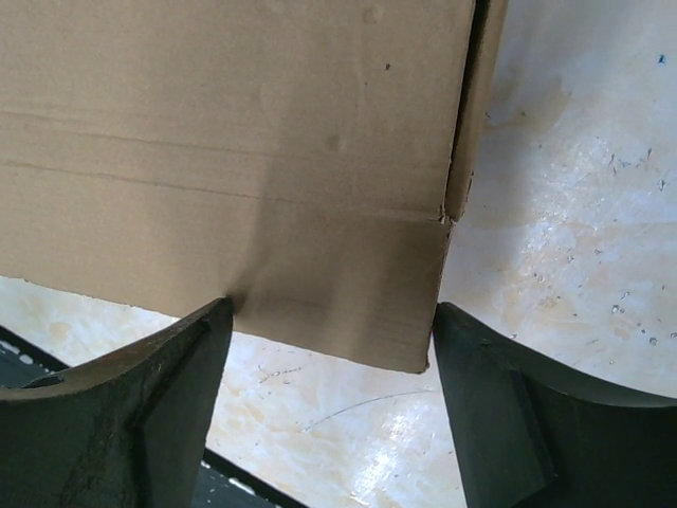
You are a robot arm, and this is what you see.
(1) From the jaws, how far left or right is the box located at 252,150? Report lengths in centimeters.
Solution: Looks like 2.2 cm to the left.
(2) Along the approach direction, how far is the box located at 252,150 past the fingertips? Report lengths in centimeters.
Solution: Something like 2.4 cm.
